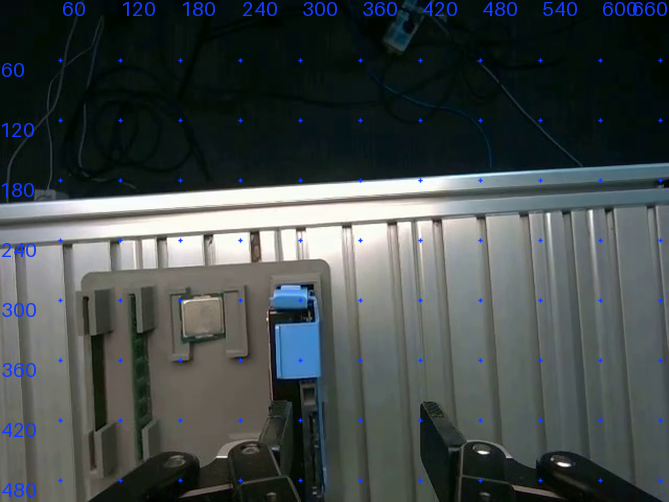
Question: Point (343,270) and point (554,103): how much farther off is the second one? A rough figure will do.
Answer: 875 millimeters

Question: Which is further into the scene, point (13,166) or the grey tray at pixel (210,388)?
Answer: point (13,166)

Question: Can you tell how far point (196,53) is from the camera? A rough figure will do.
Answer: 1189 millimeters

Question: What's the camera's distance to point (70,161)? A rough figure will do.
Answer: 1174 millimeters

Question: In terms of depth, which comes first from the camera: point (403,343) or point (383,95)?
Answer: point (403,343)

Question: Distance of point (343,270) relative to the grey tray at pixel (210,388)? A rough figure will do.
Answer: 148 millimeters

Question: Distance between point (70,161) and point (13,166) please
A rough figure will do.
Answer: 163 millimeters

